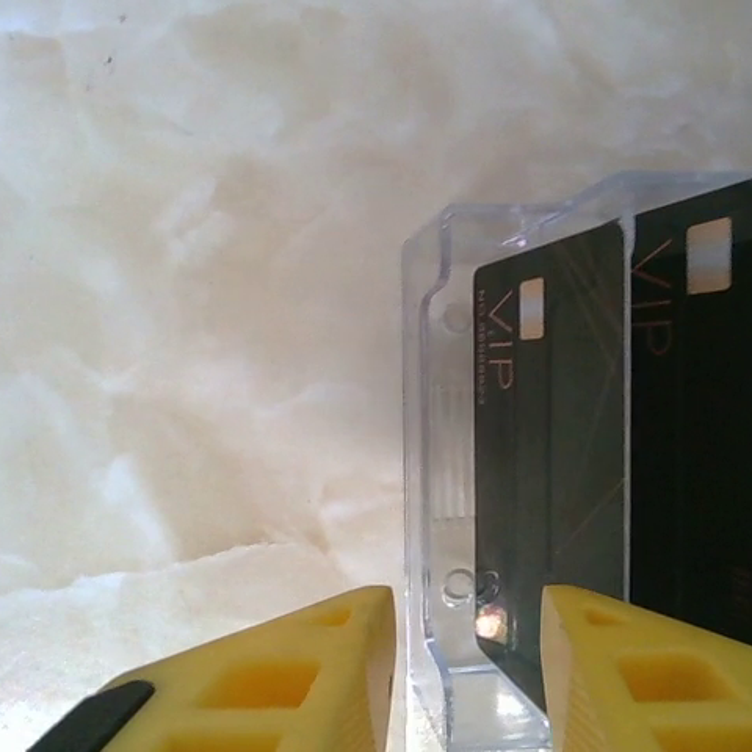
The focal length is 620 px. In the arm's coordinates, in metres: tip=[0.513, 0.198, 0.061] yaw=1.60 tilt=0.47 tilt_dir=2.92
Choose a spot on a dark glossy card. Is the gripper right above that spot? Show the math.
Dark glossy card: pixel (547, 304)
Spot straight below the gripper: (440, 536)
Error right in the picture ≈ 0.016 m
Error up in the picture ≈ 0.050 m
Picture right, in the arm's axes = (cos(yaw), sin(yaw)) = (cos(1.60), sin(1.60)) = (-0.029, 1.000)
Picture up, in the arm's axes = (-sin(yaw), cos(yaw)) = (-1.000, -0.029)
Move = error right × picture right + error up × picture up = 0.016 × (-0.029, 1.000) + 0.050 × (-1.000, -0.029) = (-0.050, 0.015) m
Target = tip + move = (0.513, 0.198) + (-0.050, 0.015) = (0.463, 0.213) m
Length of the move = √((-0.050)² + 0.015²) = 0.052 m
Lined up (within 0.02 m)? 0.052 ≥ 0.02, so no
